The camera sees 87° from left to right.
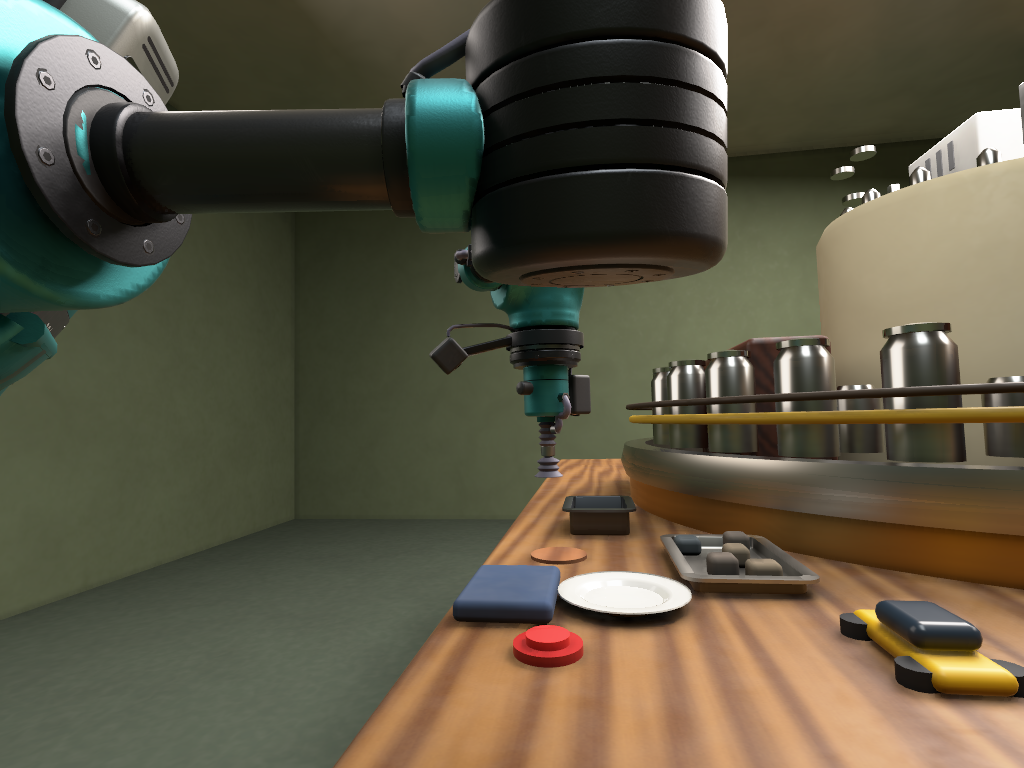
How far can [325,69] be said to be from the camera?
3.50m

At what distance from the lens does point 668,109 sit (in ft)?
0.51

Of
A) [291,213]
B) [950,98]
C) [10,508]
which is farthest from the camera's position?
[291,213]

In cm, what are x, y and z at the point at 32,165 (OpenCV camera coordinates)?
(-13.8, -6.3, 15.6)

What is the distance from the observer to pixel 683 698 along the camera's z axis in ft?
1.25

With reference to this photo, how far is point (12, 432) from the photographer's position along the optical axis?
8.920 feet

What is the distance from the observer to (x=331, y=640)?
229.0 cm

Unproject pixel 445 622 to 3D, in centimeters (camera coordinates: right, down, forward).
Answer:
(-6.6, 23.6, 53.6)

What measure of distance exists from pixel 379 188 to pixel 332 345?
5.38 meters

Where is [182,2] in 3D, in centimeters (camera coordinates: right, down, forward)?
(-177.6, -205.7, 291.6)

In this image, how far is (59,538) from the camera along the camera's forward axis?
2939mm

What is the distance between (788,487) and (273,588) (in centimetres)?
303.0

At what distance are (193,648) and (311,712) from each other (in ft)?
2.82

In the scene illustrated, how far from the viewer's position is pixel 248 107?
389.7cm

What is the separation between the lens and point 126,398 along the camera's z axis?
3392mm

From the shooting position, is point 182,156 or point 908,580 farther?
point 908,580

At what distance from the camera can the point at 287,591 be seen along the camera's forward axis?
9.759 ft

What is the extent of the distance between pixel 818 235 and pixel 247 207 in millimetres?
5406

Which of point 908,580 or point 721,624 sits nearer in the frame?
point 721,624

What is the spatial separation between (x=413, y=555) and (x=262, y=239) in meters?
3.16

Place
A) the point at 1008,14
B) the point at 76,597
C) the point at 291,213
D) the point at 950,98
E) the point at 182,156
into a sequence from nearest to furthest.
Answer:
the point at 182,156, the point at 76,597, the point at 1008,14, the point at 950,98, the point at 291,213

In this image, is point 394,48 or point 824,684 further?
point 394,48

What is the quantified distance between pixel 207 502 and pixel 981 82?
6368 mm
